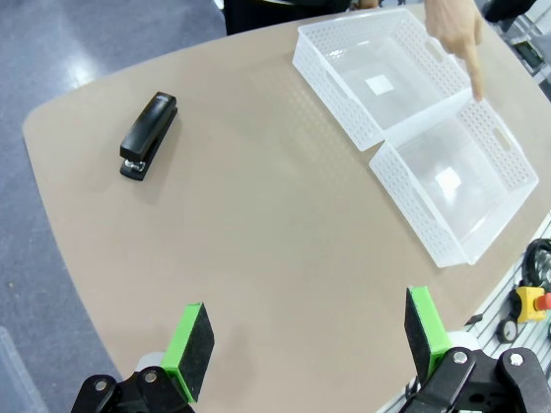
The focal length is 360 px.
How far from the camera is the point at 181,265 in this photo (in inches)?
16.12

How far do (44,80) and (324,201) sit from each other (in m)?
1.653

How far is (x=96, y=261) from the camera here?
0.383m

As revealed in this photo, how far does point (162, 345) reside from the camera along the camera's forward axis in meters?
0.370

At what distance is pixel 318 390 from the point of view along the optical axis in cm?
39.4

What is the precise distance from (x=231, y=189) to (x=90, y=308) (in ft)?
0.758

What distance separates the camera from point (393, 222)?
507mm

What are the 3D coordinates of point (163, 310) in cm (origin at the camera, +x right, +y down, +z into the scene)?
(-12.9, 12.0, 38.5)

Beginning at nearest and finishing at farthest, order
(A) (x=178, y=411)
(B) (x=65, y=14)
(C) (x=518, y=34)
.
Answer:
(A) (x=178, y=411), (B) (x=65, y=14), (C) (x=518, y=34)

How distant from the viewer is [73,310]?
113.5 cm

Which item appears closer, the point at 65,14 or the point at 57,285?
the point at 57,285

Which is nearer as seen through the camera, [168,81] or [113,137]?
[113,137]

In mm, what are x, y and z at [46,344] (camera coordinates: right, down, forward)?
(-838, 509, 1054)

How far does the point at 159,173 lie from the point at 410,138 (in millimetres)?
403

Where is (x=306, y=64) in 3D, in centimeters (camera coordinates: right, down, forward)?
(4.9, -22.5, 53.5)

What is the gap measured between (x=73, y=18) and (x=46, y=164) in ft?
5.853

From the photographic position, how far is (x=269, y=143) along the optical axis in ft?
1.642

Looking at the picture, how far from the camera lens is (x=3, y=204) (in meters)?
1.188

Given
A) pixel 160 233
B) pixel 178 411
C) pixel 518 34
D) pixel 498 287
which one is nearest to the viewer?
pixel 178 411

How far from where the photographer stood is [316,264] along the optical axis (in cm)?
45.4

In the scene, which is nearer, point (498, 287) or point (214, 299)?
point (214, 299)

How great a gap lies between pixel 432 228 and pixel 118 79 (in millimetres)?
504

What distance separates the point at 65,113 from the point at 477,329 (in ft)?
2.753
